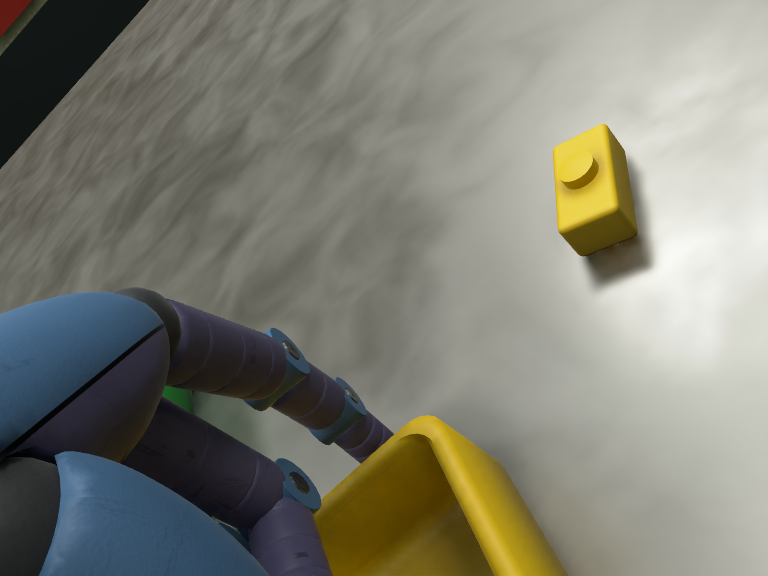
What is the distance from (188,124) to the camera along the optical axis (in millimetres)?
601

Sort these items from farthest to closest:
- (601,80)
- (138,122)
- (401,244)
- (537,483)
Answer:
(138,122)
(401,244)
(601,80)
(537,483)

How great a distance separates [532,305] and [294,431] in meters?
0.11

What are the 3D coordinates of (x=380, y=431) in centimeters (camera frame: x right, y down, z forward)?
(-0.1, 4.3, 21.6)

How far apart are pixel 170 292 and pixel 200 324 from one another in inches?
11.97

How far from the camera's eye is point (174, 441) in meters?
0.15

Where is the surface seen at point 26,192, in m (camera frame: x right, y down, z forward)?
(-0.448, -0.120, 0.905)

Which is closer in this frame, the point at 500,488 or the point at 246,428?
the point at 500,488

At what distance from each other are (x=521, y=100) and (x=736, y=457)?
7.12 inches

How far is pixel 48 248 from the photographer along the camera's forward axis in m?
0.68

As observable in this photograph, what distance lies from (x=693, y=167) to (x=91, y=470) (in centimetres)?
19.7

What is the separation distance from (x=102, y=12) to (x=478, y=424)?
93.01 inches

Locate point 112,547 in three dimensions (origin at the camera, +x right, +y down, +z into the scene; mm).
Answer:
(-30, 28, 78)

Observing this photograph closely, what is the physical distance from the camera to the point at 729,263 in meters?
0.20

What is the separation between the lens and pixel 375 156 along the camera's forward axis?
0.36m

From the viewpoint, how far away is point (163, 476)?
5.97 inches

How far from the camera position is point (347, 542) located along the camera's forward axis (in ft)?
0.67

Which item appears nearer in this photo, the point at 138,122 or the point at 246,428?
the point at 246,428

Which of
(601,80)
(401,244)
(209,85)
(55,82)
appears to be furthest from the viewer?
(55,82)

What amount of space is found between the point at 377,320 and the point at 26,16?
2358mm

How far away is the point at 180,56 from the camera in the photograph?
0.76m

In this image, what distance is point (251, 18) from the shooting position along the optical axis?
652 mm

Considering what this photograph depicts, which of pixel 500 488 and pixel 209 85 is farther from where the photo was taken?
pixel 209 85
